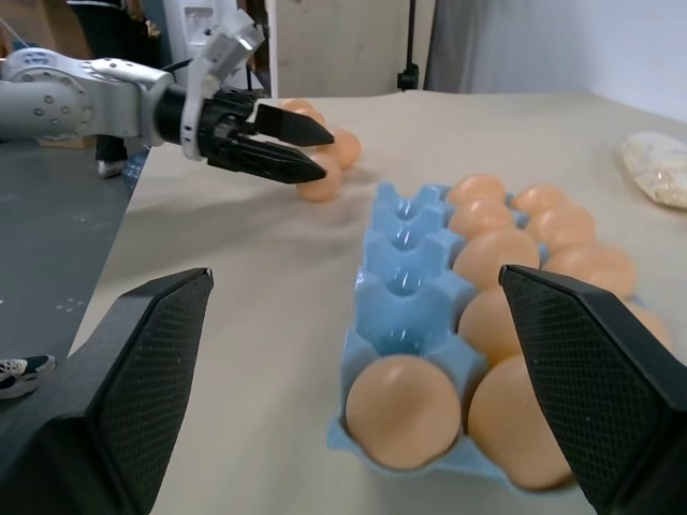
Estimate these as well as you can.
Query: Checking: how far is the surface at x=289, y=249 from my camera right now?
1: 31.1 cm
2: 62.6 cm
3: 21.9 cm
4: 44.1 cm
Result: 1
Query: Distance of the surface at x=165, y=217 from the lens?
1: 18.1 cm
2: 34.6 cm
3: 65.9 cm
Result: 2
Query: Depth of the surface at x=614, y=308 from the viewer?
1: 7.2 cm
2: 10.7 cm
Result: 1
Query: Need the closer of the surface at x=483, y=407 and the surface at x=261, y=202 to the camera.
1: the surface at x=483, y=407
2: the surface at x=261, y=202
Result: 1
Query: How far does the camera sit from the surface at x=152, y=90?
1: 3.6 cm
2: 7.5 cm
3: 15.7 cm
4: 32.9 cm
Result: 4
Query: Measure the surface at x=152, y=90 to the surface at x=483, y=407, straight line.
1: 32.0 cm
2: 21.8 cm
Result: 1
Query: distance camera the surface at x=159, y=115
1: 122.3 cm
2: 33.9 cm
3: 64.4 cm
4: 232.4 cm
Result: 2
